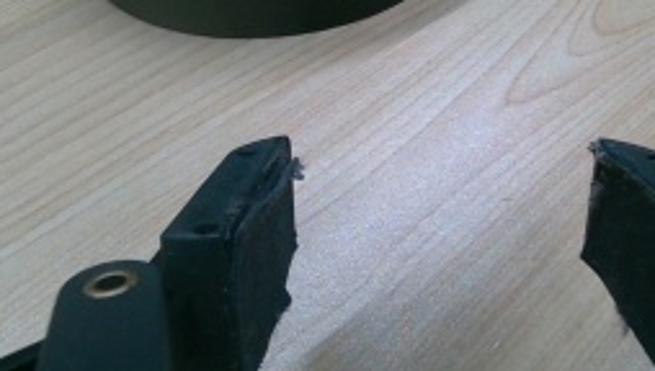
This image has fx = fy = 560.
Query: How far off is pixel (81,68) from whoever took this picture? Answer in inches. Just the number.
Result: 7
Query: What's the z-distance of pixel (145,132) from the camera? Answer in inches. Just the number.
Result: 6
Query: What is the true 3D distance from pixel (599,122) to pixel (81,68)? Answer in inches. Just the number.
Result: 6
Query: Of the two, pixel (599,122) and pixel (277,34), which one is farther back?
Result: pixel (277,34)
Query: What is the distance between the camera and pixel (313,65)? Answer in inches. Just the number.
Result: 7
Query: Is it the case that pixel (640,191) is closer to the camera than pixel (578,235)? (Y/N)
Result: Y
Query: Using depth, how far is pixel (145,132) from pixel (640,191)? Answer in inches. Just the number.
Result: 5
